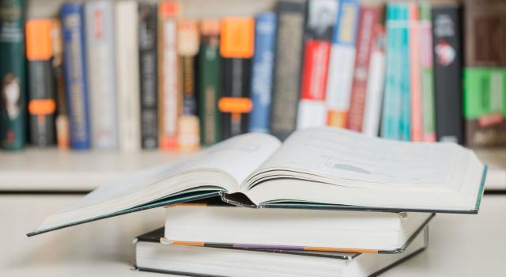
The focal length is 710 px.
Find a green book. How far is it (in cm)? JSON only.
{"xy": [209, 87], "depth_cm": 115.7}
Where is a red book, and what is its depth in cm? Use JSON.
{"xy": [362, 66], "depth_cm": 112.9}
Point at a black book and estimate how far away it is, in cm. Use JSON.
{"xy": [448, 73], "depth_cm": 112.3}
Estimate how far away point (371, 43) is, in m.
1.128
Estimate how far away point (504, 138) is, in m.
1.132
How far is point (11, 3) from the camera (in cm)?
113.9
